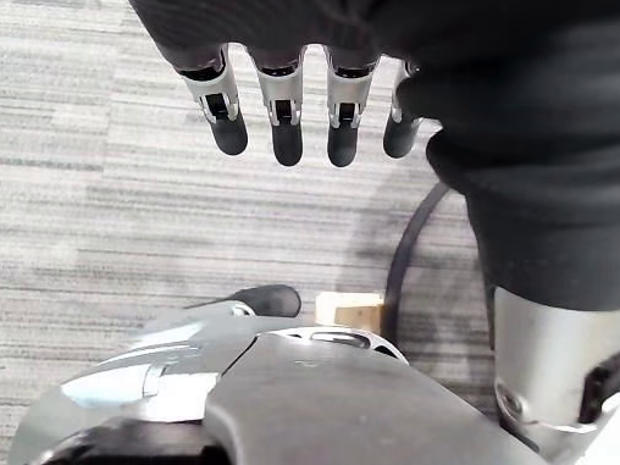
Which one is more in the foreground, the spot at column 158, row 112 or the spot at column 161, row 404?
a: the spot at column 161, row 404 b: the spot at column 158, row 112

a

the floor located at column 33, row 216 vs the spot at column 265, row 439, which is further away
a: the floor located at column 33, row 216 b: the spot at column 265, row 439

a

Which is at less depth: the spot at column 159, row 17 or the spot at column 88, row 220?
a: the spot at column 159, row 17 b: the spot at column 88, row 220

a

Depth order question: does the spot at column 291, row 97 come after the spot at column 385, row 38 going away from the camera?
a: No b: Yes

b

